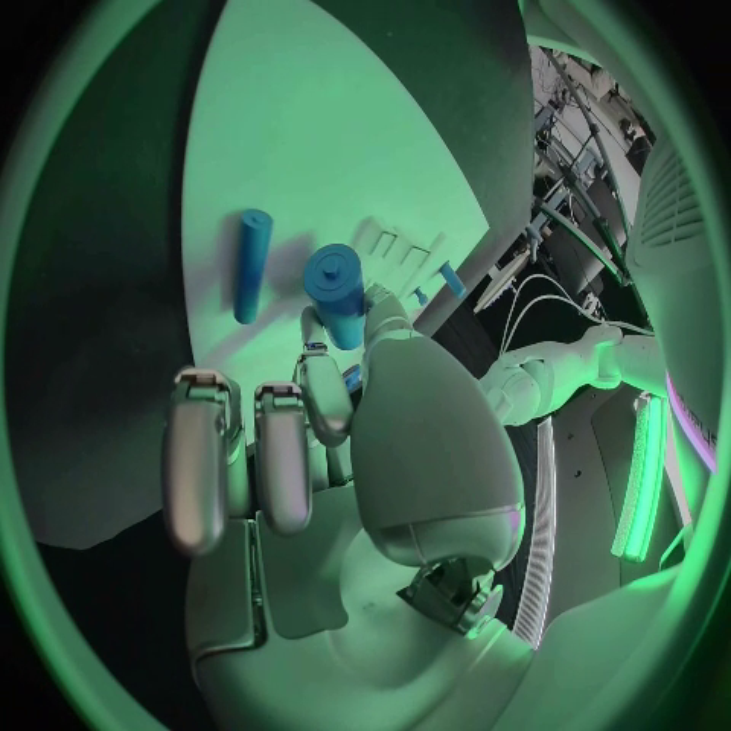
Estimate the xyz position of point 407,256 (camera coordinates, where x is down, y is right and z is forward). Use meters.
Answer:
(-0.071, 0.039, 0.157)

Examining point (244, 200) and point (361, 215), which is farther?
point (361, 215)

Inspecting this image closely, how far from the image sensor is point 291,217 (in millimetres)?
92

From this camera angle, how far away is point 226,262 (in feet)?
0.28

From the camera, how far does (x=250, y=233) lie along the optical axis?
2.76 inches

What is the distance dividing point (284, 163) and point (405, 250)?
0.11 metres

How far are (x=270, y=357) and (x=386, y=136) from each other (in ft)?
0.53

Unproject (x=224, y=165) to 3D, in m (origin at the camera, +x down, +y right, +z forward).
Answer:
(-0.062, -0.052, 0.054)

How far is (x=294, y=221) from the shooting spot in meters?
0.10

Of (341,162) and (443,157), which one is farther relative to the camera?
(443,157)

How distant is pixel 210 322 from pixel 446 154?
0.19 metres

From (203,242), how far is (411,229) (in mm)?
157

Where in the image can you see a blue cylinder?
(335,294)

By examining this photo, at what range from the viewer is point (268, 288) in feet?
0.39

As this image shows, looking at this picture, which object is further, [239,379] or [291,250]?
[239,379]

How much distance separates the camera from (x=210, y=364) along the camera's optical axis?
0.418 feet

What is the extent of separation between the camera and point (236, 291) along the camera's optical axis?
89 mm

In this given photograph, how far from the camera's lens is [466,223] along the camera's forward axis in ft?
0.71
